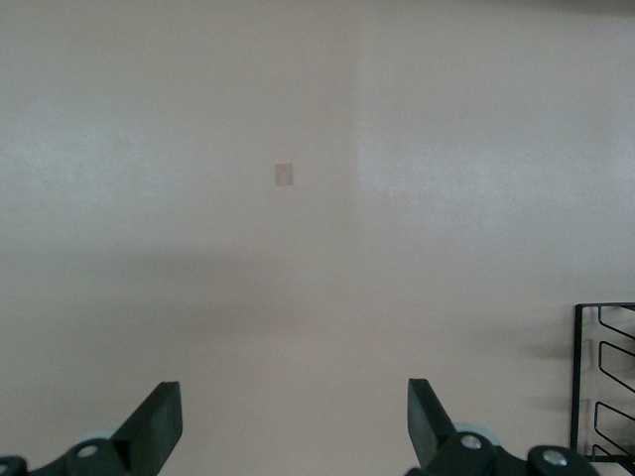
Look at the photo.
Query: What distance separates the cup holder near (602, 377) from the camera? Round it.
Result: It's 55 cm away.
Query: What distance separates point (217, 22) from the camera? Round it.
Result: It's 52 cm away.
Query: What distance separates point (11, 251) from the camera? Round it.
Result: It's 54 cm away.
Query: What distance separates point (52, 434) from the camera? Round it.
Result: It's 55 cm away.
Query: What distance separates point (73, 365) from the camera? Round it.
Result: It's 55 cm away.
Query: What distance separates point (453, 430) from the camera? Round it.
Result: It's 12 cm away.
